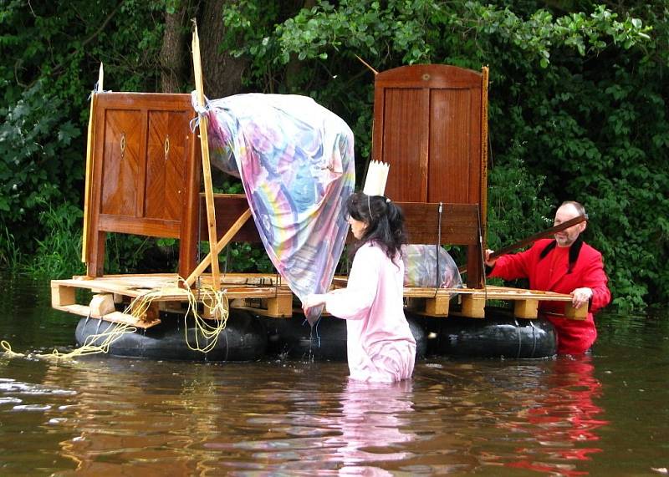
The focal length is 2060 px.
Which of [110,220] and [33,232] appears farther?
[33,232]

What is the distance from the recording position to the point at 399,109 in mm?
18306

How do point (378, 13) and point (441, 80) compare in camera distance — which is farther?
point (378, 13)

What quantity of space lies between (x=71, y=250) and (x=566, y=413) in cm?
1860

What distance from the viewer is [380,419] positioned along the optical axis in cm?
1255

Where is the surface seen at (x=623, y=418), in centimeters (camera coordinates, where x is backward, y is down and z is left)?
(-1342, 118, -188)

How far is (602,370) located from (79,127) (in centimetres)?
1815

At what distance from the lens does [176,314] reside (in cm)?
1736

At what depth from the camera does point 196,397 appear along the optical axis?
13.8 metres

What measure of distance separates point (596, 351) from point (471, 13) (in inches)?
250

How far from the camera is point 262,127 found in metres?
16.7

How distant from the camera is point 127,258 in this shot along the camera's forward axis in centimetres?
3153

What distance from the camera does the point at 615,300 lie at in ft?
93.3

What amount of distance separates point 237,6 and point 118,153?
29.8 ft

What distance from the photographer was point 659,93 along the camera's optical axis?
31678 millimetres

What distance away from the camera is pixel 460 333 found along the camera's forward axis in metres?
18.3

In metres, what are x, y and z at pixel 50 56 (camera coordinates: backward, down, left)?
(-34.13, -3.02, 4.70)

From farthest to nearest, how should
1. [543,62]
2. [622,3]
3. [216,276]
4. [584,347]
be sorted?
[622,3] → [543,62] → [584,347] → [216,276]

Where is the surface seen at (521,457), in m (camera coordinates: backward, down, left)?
(-11.07, 1.18, -1.00)

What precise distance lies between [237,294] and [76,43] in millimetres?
17411

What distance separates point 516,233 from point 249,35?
4899mm

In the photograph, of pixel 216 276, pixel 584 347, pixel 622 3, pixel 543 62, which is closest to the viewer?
pixel 216 276

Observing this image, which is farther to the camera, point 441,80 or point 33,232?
point 33,232
